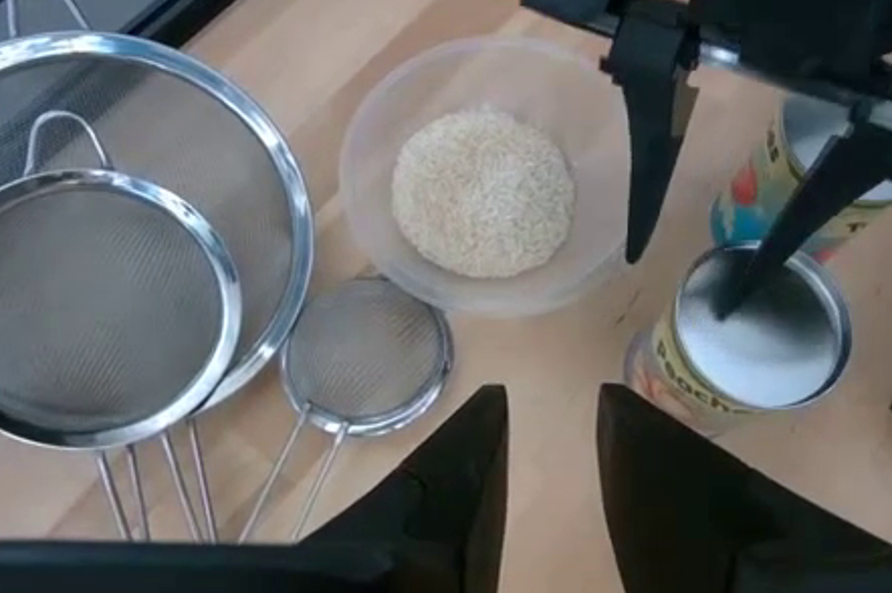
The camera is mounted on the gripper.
Laying a cloth over one half of the frame, right or left, which half leaves the lid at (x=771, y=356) uncovered? Left
Which gripper side, left or right, should face the lid for a sideways push, as the camera sees it? Right
